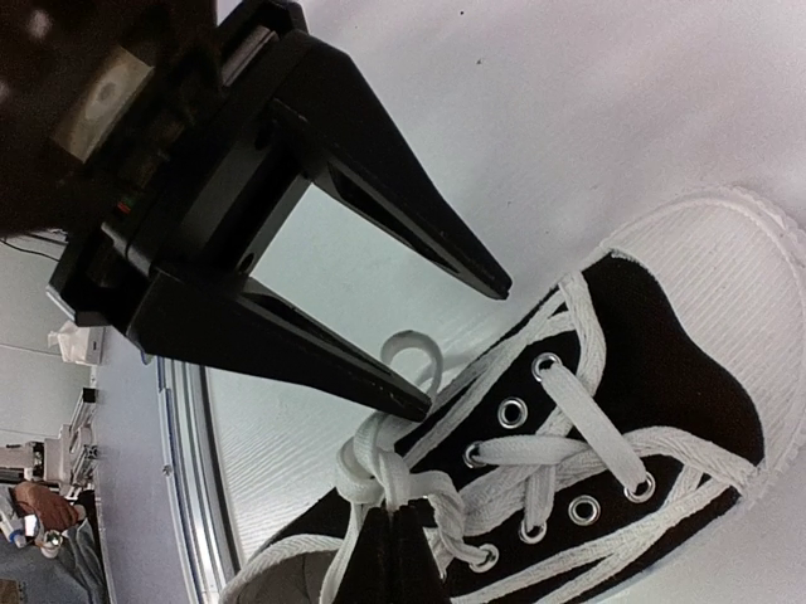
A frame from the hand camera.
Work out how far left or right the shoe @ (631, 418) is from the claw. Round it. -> 0.06 m right
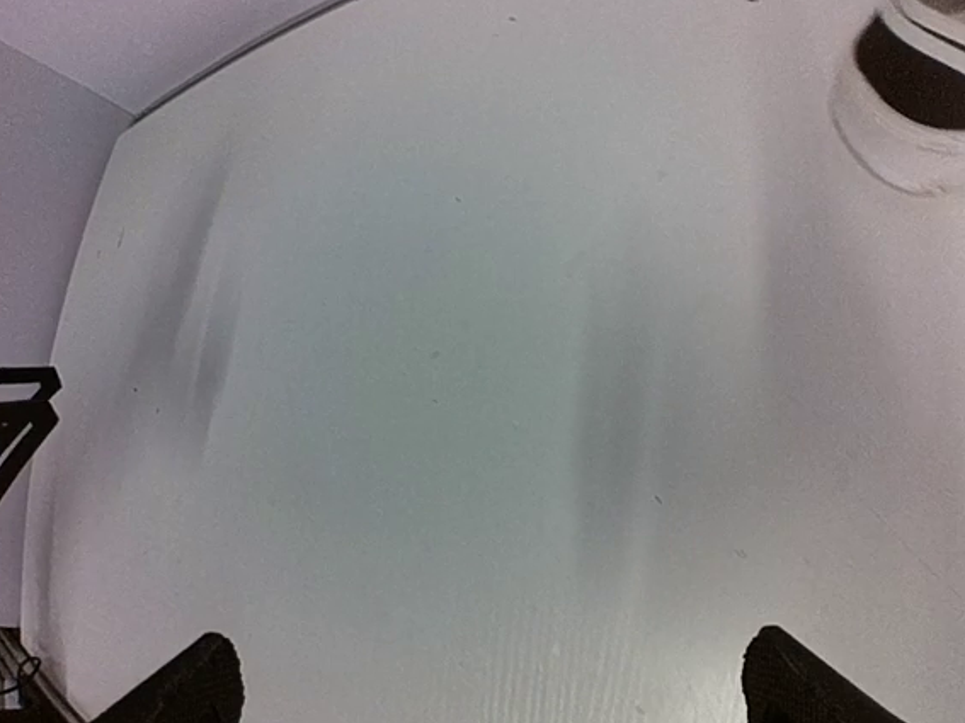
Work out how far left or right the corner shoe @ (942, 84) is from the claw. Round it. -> 0.16 m right
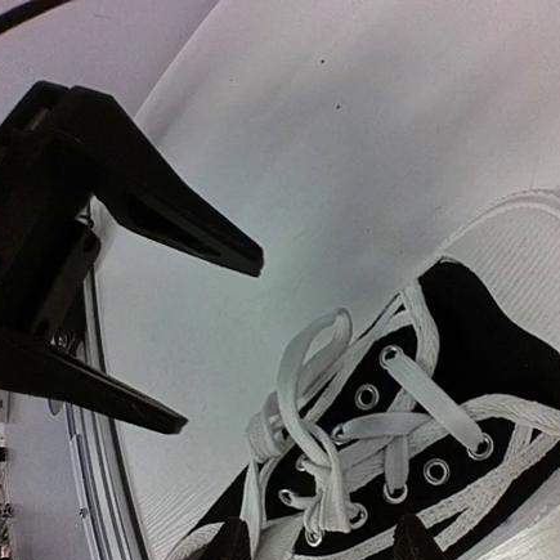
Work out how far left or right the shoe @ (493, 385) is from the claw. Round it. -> 0.05 m right
